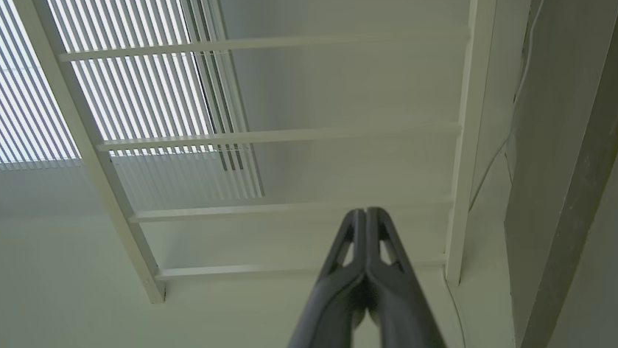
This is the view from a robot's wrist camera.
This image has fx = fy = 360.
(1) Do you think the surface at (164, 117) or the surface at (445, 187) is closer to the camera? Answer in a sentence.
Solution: The nearer to the camera, of the surface at (164, 117) and the surface at (445, 187), is the surface at (164, 117).
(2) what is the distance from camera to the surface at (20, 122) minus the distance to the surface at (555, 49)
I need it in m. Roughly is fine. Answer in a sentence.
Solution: In this image, the surface at (20, 122) is behind the surface at (555, 49) by roughly 0.47 meters.
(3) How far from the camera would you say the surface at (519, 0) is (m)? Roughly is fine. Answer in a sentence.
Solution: The distance from the camera to the surface at (519, 0) comes out to 0.81 meters.
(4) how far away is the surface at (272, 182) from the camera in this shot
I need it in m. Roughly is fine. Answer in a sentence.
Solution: The distance between the lens and the surface at (272, 182) is 1.11 meters.
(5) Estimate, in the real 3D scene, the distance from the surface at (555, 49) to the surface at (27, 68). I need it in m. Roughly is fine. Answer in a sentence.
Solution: The segment joining the surface at (555, 49) and the surface at (27, 68) has a length of 1.32 meters.
